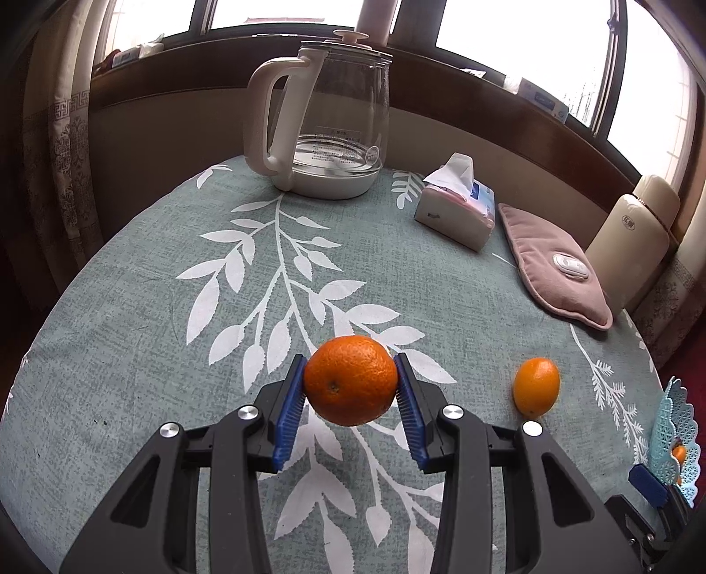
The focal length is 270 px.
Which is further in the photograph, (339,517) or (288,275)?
(288,275)

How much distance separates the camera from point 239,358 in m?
0.146

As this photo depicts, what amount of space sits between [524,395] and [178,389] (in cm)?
21.9

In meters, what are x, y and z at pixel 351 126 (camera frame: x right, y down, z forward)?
(0.001, -0.194, 0.277)

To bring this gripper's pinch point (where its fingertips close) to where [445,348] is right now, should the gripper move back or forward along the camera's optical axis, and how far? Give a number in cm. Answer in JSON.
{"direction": "forward", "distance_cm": 5.6}

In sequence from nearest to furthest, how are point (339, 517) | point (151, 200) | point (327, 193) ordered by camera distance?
point (339, 517) → point (327, 193) → point (151, 200)

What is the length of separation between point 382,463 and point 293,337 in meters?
0.093

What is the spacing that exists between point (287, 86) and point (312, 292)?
0.226m

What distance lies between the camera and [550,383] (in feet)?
0.467

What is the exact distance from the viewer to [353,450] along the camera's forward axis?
0.416ft

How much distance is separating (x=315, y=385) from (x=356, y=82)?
0.302m

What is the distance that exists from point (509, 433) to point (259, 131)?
284 mm

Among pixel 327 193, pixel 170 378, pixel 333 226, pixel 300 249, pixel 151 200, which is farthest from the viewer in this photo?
pixel 151 200

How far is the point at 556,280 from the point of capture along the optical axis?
25.0 cm

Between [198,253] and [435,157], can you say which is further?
[435,157]

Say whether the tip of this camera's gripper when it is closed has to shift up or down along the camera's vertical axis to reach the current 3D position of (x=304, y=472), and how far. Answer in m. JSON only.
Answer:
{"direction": "down", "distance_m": 0.056}

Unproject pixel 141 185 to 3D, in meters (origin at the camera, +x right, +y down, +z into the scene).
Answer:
(-0.530, -0.271, 0.501)

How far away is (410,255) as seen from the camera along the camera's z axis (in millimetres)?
249

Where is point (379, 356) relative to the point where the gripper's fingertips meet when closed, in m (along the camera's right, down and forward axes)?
(0.012, -0.010, -0.027)

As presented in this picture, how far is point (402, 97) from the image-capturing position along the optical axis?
1.265 ft

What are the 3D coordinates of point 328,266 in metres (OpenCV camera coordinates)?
(-0.017, -0.021, 0.218)

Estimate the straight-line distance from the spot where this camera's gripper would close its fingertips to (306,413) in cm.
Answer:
4.0

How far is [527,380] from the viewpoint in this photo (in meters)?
0.151

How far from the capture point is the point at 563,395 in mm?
173

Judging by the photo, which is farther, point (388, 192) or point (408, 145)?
point (408, 145)

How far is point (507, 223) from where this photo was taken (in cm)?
34.6

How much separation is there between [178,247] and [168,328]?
8.0cm
